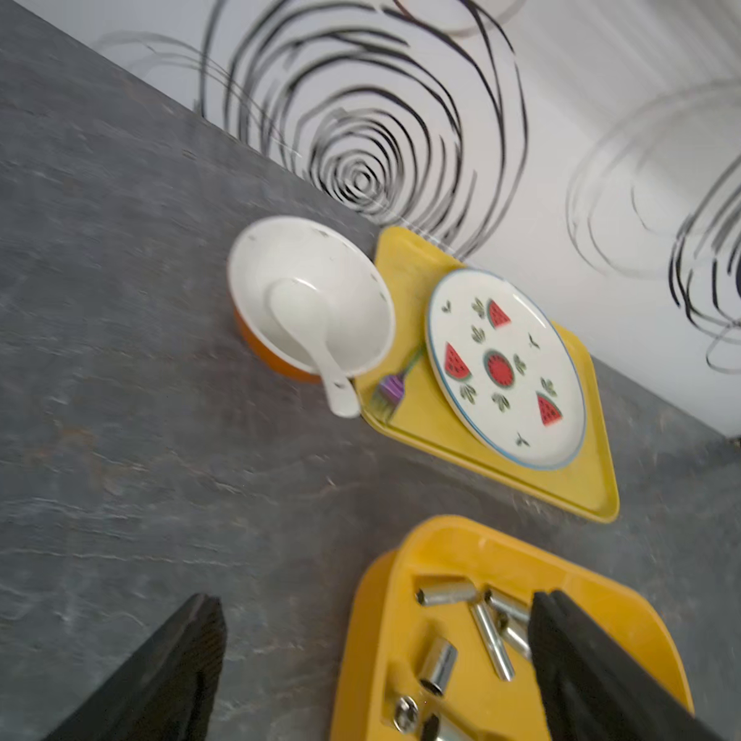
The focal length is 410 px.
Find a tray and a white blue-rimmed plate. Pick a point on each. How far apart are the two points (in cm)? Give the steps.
Tray: pixel (578, 487), depth ≈ 41.0 cm
White blue-rimmed plate: pixel (504, 368), depth ≈ 41.9 cm
Gap across the image ≈ 13.1 cm
Depth gap = 41.9 - 41.0 = 0.9 cm
Total distance = sqrt(gap across the image^2 + depth gap^2) = sqrt(13.1^2 + 0.9^2) = 13.1 cm
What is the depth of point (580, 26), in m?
0.32
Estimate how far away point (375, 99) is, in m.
0.37
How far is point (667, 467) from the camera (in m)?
0.53
